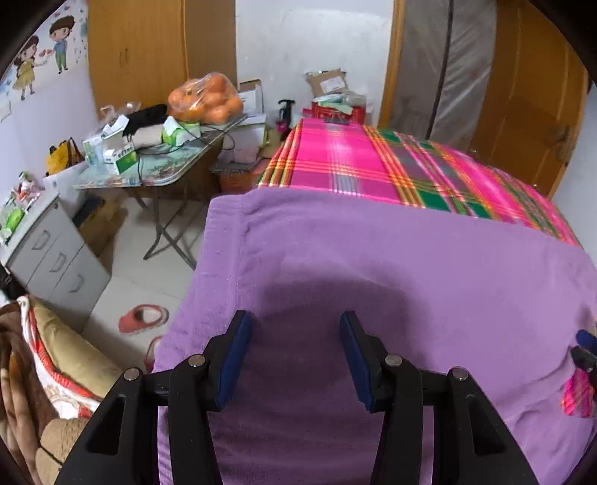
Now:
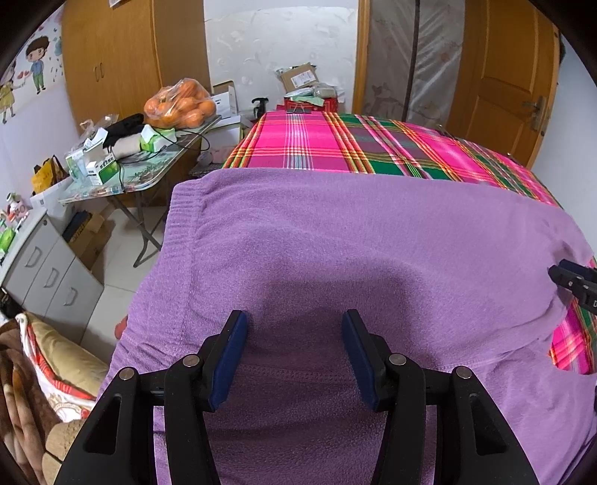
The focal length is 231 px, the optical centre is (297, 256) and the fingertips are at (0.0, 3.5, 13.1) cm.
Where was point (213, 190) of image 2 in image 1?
[257, 211]
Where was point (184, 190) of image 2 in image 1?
[223, 207]
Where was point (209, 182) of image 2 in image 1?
[253, 201]
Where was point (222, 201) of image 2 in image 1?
[268, 226]
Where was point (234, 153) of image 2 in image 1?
[273, 163]
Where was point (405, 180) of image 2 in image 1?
[452, 217]
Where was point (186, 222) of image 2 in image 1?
[227, 247]
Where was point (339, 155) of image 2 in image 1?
[386, 180]
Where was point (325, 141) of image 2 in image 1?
[369, 161]
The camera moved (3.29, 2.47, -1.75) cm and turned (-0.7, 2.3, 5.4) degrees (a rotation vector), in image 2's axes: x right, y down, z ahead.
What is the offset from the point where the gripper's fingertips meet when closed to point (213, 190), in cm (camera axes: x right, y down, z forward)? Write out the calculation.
Match in image 1: (257, 211)
Lens distortion: too large to triangulate
Depth by eye ≈ 18.7 cm
Right of the camera ≈ -7.3 cm
Down from the camera ≈ -5.8 cm
Offset = (right, down, depth) − fingertips = (-7.3, -5.8, 18.7) − (0.0, 3.5, 13.1) = (-7.3, -9.3, 5.6) cm
Between the fingers? no
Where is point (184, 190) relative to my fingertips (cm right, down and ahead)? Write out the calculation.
Match in image 1: (223, 207)
Lens distortion: too large to triangulate
Depth by eye ≈ 17.8 cm
Right of the camera ≈ -9.8 cm
Down from the camera ≈ -5.7 cm
Offset = (right, down, depth) − fingertips = (-9.8, -5.7, 17.8) − (0.0, 3.5, 13.1) = (-9.8, -9.2, 4.7) cm
Between the fingers? no
